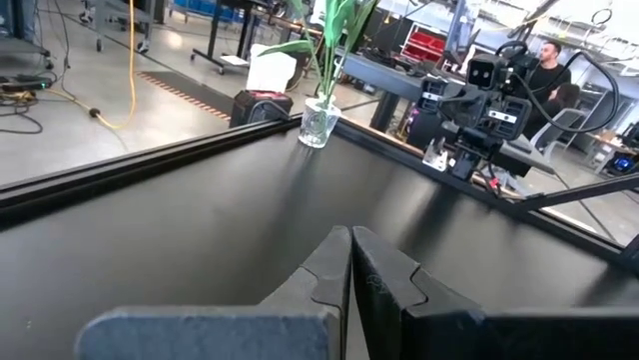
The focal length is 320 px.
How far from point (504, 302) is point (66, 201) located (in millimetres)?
481

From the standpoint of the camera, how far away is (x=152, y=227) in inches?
11.96

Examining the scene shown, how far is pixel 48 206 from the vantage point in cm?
28.6

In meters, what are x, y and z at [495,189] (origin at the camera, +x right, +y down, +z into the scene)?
(0.366, 0.014, 0.681)

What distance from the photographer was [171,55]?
155.12 inches

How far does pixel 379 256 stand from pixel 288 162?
458mm

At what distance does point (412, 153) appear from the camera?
0.76 m

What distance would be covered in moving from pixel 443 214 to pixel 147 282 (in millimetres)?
455

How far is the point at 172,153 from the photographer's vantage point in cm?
40.8

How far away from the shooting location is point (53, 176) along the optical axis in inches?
11.61

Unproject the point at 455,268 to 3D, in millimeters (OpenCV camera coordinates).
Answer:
(172, 110, 415)

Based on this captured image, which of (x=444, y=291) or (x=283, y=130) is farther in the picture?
(x=283, y=130)

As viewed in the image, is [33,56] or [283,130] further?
[33,56]

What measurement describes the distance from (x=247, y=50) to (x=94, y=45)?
176.4cm

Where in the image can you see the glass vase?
(319,122)

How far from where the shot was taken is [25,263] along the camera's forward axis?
0.23m

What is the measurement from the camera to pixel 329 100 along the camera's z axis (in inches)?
23.88
